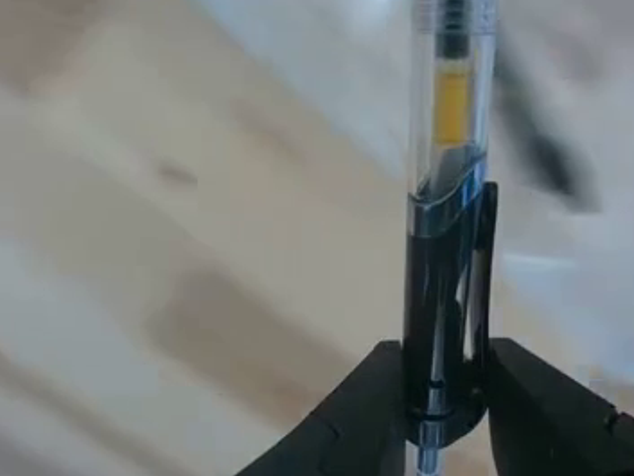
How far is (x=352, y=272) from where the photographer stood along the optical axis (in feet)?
0.725

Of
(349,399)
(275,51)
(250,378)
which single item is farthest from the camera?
(250,378)

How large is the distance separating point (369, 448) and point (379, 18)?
17.3 centimetres

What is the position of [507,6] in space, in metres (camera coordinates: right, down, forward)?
(0.069, -0.084, 0.206)

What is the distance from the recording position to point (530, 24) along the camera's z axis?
0.682ft

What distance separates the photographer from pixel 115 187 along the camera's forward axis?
0.212 m

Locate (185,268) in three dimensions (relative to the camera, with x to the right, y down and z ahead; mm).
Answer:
(-46, 11, 218)

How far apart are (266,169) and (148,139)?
0.135 feet

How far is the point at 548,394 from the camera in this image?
0.077 m

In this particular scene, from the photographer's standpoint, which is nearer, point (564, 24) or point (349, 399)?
point (349, 399)

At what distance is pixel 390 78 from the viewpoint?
209 millimetres

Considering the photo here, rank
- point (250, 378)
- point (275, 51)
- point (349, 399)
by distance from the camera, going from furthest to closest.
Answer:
point (250, 378), point (275, 51), point (349, 399)

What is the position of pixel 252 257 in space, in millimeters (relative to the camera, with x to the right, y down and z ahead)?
(-23, 7, 219)

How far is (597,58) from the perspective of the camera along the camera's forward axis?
21.1cm

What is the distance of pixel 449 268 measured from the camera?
3.66 inches

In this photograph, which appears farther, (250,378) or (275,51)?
(250,378)

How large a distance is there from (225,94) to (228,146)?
18 millimetres

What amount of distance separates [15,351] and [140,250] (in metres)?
0.058

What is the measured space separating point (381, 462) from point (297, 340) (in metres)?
0.158

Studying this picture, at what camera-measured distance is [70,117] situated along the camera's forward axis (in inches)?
8.18

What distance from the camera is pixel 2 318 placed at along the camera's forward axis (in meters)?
0.219

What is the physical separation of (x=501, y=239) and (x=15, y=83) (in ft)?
0.585

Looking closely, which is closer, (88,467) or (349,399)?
(349,399)
